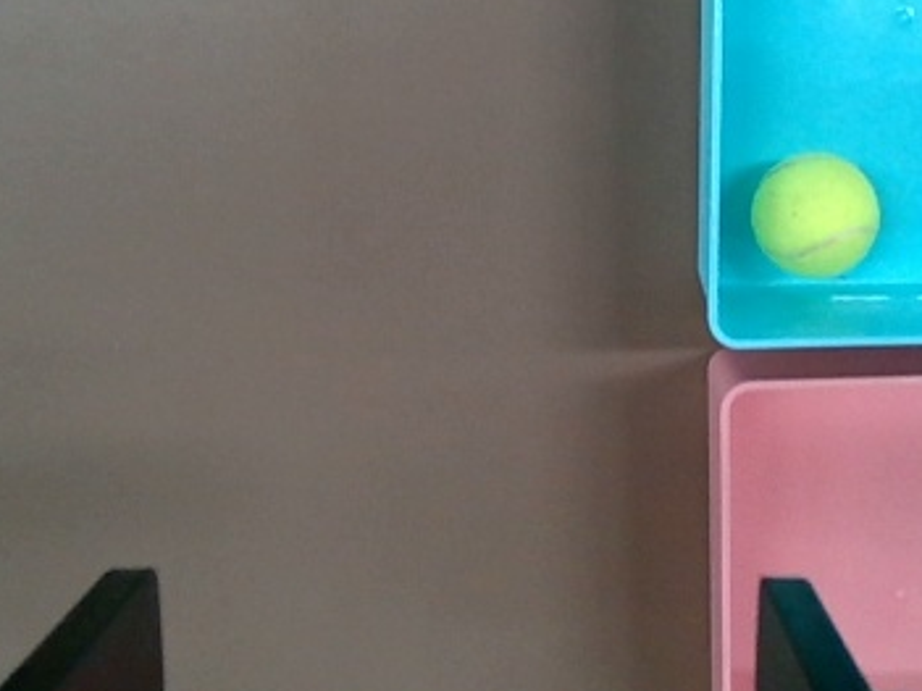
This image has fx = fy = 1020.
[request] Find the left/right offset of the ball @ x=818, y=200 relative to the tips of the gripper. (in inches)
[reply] right 6.3
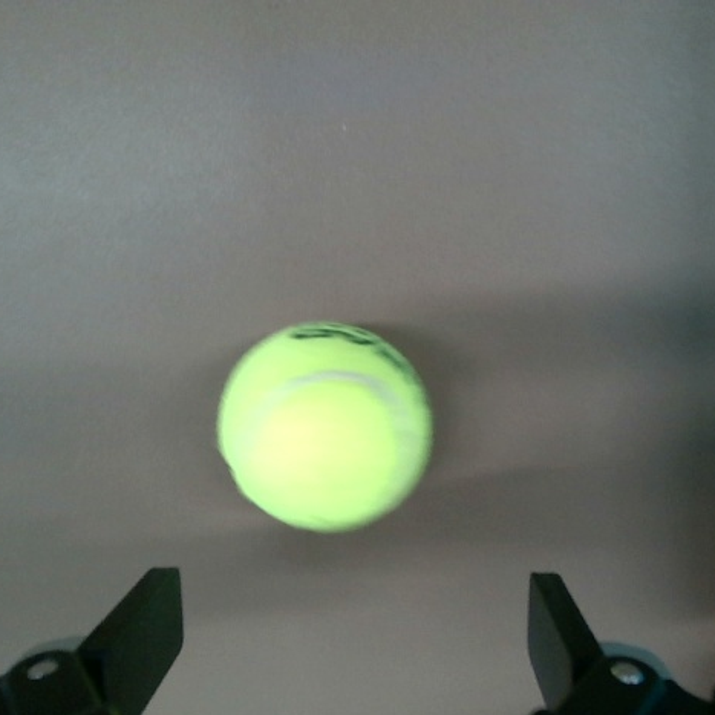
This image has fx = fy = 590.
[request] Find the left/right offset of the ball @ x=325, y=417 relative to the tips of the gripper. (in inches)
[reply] left 0.4
